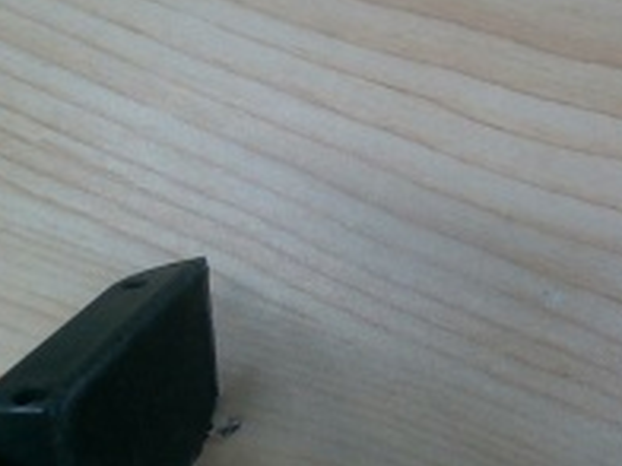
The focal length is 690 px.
The distance from the camera to point (553, 340) is 102 mm.
Measured from the camera, point (106, 369) is 69 mm away.
Straight-line distance, point (65, 90) to point (560, 286): 99 mm.
